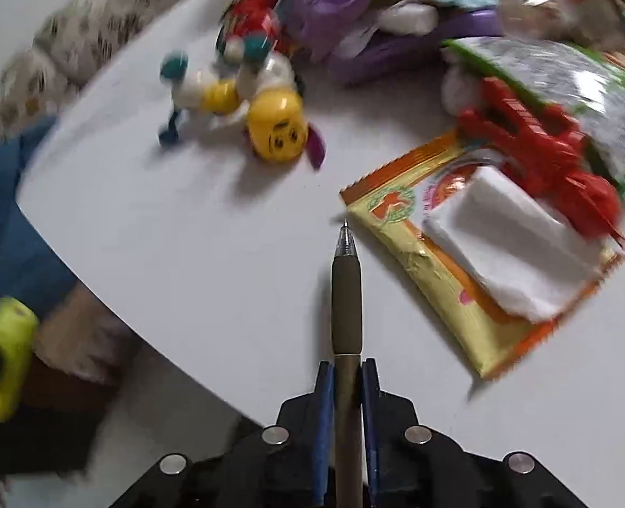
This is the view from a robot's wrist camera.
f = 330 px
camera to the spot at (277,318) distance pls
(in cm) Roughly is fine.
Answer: 16
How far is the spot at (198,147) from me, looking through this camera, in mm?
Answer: 223
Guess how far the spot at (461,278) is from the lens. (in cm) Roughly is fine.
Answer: 14
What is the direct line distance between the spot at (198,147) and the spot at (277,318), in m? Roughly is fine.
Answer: 0.14
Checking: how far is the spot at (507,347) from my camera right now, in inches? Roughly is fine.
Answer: 5
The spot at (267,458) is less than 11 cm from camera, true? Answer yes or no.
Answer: yes
